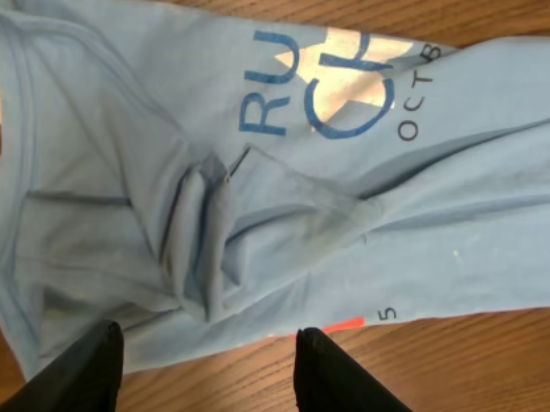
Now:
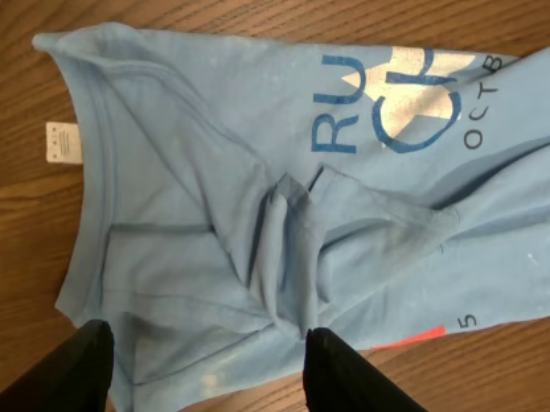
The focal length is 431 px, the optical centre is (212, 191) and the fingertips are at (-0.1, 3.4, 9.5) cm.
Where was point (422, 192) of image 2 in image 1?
[350, 180]
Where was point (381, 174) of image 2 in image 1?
[309, 160]
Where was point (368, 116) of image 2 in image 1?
[300, 99]
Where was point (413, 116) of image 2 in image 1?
[345, 102]
